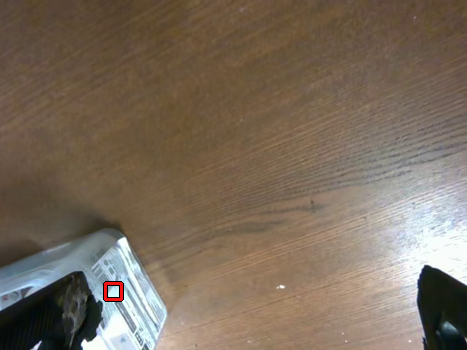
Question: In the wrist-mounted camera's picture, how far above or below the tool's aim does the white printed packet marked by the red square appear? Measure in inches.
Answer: I'd say 4.5 inches down.

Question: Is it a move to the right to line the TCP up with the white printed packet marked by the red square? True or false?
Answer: false

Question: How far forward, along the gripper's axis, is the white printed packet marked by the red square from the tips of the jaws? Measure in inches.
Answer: 4.4 inches along the approach axis.

